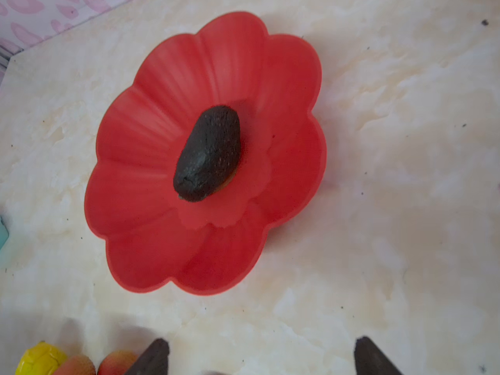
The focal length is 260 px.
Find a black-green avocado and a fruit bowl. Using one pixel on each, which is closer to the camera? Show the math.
Black-green avocado: pixel (210, 156), depth ≈ 22.6 cm
Fruit bowl: pixel (171, 239), depth ≈ 25.8 cm
Comparison: 22.6 < 25.8
Answer: black-green avocado
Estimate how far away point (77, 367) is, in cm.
21.9
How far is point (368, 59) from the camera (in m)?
0.242
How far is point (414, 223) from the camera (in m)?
0.194
